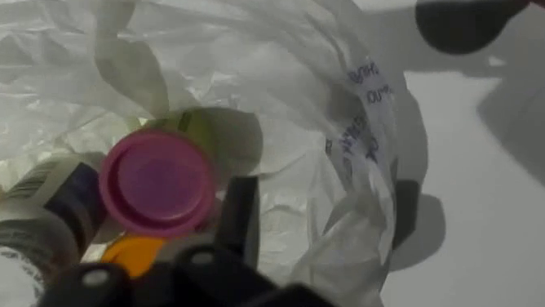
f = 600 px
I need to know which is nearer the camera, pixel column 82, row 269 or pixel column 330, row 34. Pixel column 82, row 269.
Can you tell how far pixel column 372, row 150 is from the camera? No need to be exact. Approximately 0.25m.
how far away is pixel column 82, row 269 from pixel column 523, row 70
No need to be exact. Approximately 0.25m.
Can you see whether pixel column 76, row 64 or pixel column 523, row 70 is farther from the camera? Pixel column 523, row 70.
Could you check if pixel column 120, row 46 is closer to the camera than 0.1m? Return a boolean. False
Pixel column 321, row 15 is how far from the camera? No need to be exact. Approximately 0.26m.
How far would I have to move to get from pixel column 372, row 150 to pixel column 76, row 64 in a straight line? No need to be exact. Approximately 0.13m.
